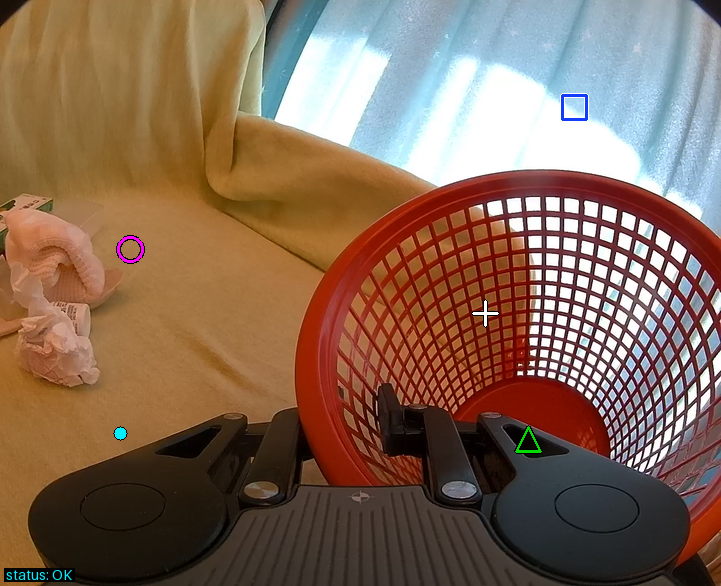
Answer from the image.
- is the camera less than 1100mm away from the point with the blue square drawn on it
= yes
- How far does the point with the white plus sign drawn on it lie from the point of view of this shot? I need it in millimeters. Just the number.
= 189
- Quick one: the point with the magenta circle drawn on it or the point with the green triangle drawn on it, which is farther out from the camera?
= point with the magenta circle drawn on it
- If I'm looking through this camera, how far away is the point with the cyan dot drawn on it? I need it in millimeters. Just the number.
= 155
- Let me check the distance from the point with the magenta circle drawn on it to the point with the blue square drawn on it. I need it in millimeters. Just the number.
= 732
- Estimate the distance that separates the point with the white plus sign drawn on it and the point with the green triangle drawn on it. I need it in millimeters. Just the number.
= 123
